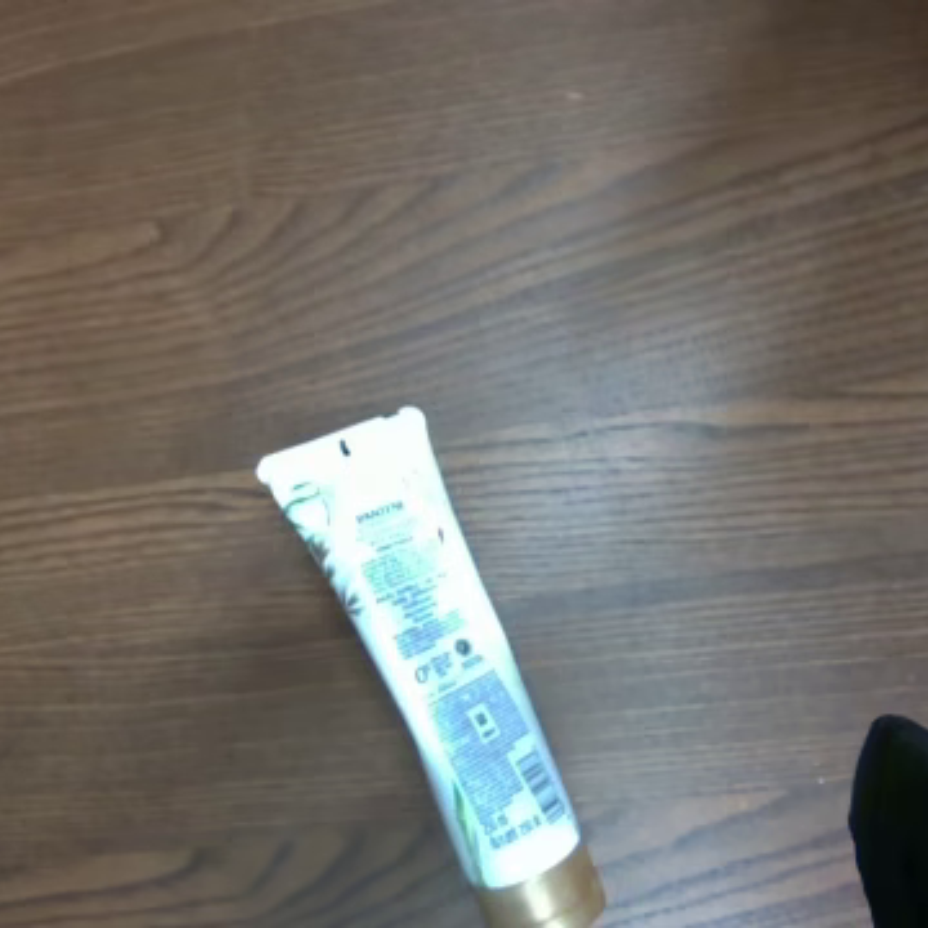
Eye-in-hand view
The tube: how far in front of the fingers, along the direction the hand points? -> The tube is 23.7 cm ahead.
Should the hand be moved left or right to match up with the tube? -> Pretty sure it's left.
